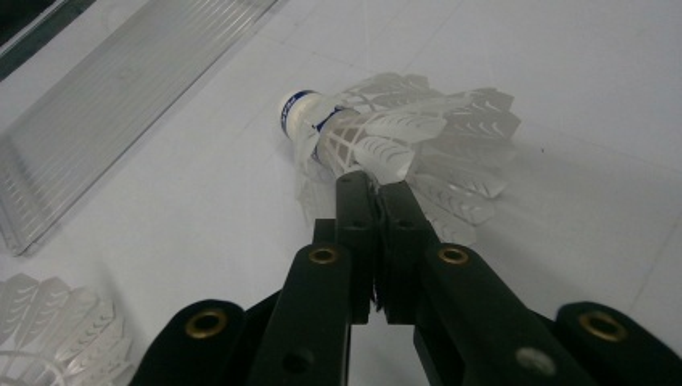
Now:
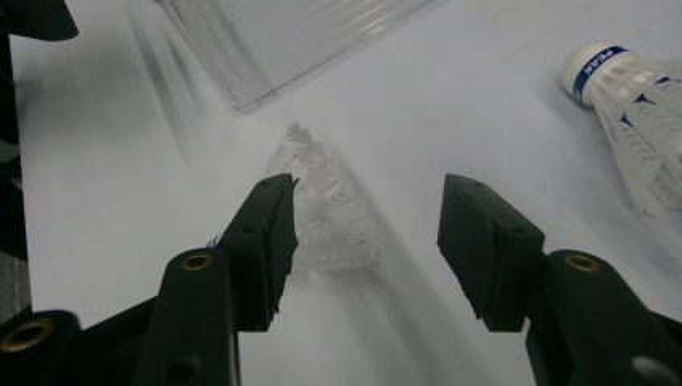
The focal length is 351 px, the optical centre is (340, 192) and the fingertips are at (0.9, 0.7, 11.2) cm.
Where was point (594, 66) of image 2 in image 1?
[285, 115]
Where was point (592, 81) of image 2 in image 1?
[291, 128]
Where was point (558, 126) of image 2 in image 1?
[292, 176]
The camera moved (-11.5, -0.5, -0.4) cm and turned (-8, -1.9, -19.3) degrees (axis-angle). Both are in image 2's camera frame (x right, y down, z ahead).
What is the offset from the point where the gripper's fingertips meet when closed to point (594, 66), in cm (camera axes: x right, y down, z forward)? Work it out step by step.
In image 1: (285, 115)
Lens distortion: small
Without the rotation = (285, 115) rotated by (8, 1.9, 19.3) degrees = (333, 50)
Shift in x = 333 − 594 = -261 px
Pixels from centre = 333 − 340 = -7 px
Depth = (focal length × move right − pixels from centre × move ahead) ÷ shift = (351 × (-11.5) − (-7) × (-0.4)) ÷ (-261) = (-4036.5 − 2.8) ÷ (-261) = -4039.3 ÷ (-261) = 15.5 cm
Right of the camera ≈ 11.4 cm
Down from the camera ≈ -5.6 cm
Offset = (right, down, depth) − fingertips = (11.4, -5.6, 15.5) − (0.9, 0.7, 11.2) = (10.5, -6.3, 4.3) cm
Between the fingers? no
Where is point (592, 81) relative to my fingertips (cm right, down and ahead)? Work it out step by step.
In image 1: (291, 128)
Lens distortion: small
Without the rotation = (291, 128) rotated by (8, 1.9, 19.3) degrees = (334, 66)
Shift in x = 334 − 592 = -258 px
Pixels from centre = 334 − 340 = -6 px
Depth = (focal length × move right − pixels from centre × move ahead) ÷ shift = (351 × (-11.5) − (-6) × (-0.4)) ÷ (-258) = (-4036.5 − 2.4) ÷ (-258) = -4038.9 ÷ (-258) = 15.7 cm
Right of the camera = (x − centre x) × depth ÷ focal length = (592 − 340) × 15.7 ÷ 351 = 11.3 cm
Down from the camera = (y − centre y) × depth ÷ focal length = (81 − 192) × 15.7 ÷ 351 = -5.0 cm
Offset = (right, down, depth) − fingertips = (11.3, -5.0, 15.7) − (0.9, 0.7, 11.2) = (10.4, -5.7, 4.5) cm
Between the fingers? no
